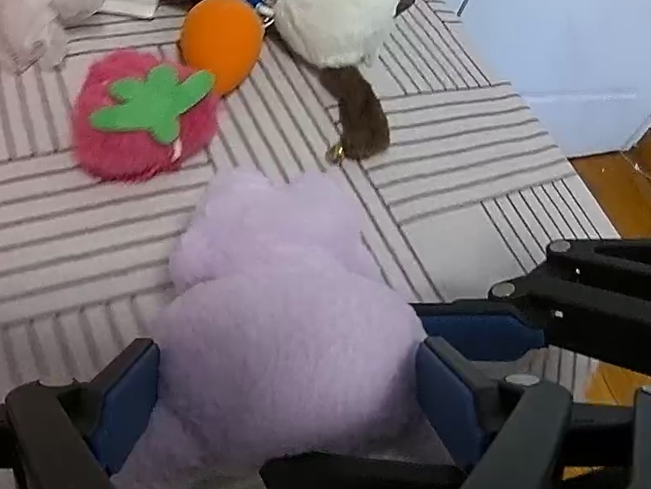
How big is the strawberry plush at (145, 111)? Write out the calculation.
Real size ≈ 5.3 cm
Edges: (136, 180), (154, 56)
Size in the image = √((154 - 136)² + (180 - 56)²) = 125 px
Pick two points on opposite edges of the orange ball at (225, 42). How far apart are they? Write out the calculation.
Real size ≈ 4.3 cm
Edges: (190, 8), (253, 69)
Size in the image = √((253 - 190)² + (69 - 8)²) = 88 px
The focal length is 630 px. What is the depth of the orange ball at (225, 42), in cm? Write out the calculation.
Distance from the camera = focal length · real size / size in the image = 630 · 4.3 / 88 = 30.8 cm
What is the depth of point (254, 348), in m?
0.144
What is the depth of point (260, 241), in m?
0.172
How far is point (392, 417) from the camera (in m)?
0.144
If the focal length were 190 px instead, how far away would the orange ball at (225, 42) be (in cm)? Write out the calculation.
Distance from the camera = focal length · real size / size in the image = 190 · 4.3 / 88 = 9.3 cm
